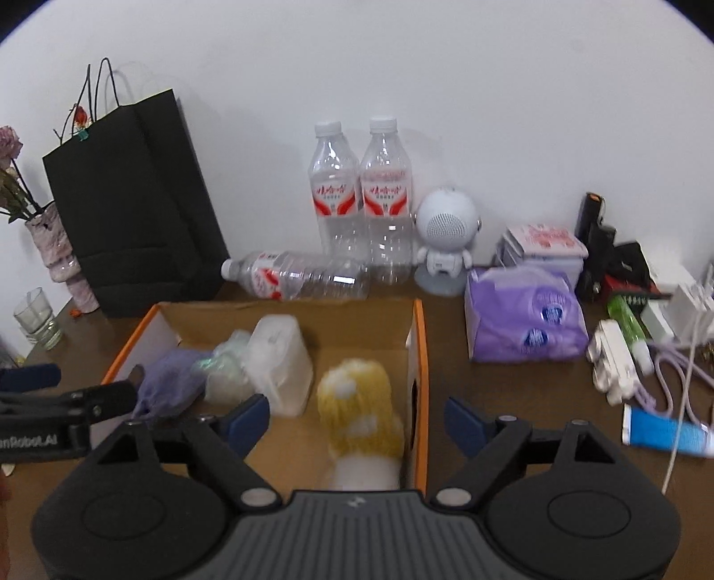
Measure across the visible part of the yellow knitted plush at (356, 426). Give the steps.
True size ≈ 5.6 cm
Opposite edges: (324, 431), (400, 420)
Size in the image = √((400 − 324)² + (431 − 420)²) = 77 px
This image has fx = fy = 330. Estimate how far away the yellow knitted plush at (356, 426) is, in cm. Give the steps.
Depth = focal length × true size ÷ size in the image = 330 × 5.6 ÷ 77 = 24.0 cm
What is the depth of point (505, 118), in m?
0.330
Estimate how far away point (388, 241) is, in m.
0.418
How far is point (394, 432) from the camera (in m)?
0.228
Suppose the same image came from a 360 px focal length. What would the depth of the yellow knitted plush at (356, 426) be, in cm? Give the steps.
Depth = focal length × true size ÷ size in the image = 360 × 5.6 ÷ 77 = 26.2 cm
